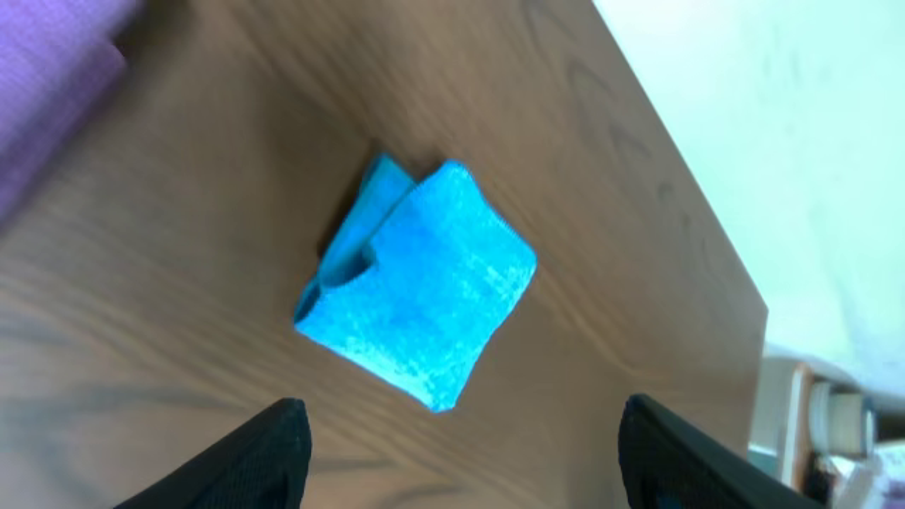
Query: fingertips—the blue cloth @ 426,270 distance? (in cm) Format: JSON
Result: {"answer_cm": 21.1}
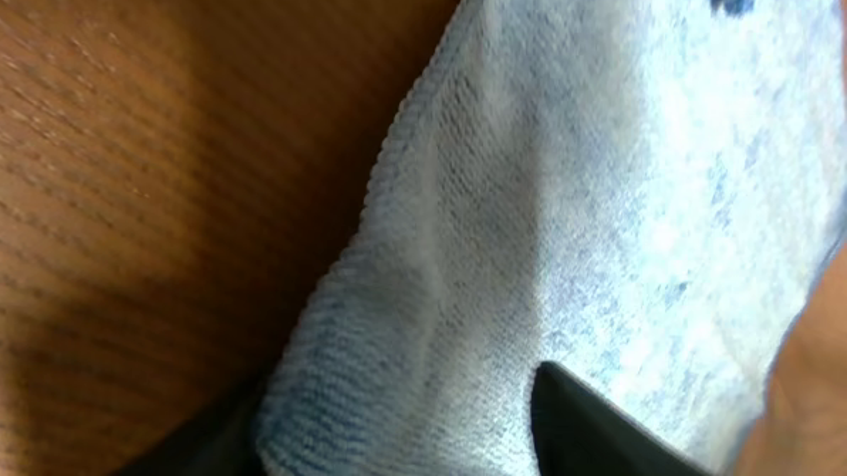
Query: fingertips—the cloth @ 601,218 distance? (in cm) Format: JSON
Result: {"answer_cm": 9.0}
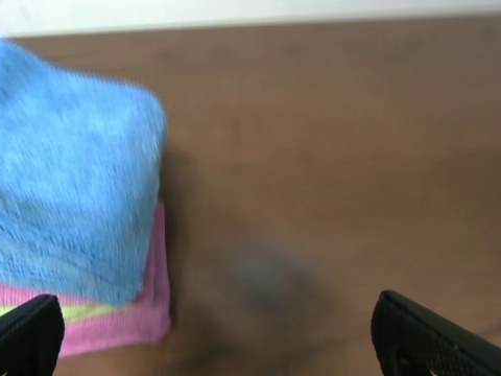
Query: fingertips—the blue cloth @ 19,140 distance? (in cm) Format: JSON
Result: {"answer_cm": 16.1}
